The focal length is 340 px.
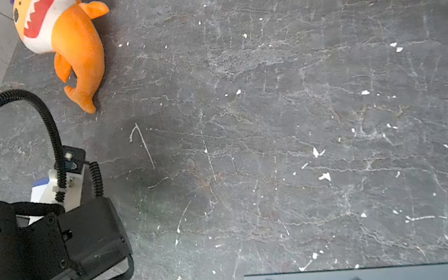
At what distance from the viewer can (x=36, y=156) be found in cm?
53.8

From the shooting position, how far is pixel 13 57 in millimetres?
608

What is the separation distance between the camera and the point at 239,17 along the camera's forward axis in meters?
0.43

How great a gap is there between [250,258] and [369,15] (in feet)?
0.90

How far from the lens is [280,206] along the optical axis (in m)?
0.38

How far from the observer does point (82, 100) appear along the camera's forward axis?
49.0cm

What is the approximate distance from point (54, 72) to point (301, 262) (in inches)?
18.45

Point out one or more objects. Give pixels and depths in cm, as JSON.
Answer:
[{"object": "orange shark plush", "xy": [60, 26], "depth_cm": 46.7}]

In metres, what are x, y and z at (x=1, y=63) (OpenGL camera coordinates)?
(-0.456, 0.145, -0.656)

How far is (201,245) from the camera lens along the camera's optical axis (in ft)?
1.33

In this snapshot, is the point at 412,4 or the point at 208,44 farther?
the point at 208,44

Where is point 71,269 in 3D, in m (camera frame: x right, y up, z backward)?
(-0.114, -0.089, -0.258)

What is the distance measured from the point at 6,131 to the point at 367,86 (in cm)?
57.8

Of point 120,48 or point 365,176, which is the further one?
point 120,48

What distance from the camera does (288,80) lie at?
1.294ft

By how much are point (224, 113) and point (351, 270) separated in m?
0.20

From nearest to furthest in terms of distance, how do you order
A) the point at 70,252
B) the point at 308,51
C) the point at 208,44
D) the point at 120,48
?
the point at 70,252 < the point at 308,51 < the point at 208,44 < the point at 120,48

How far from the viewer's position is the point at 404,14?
358mm
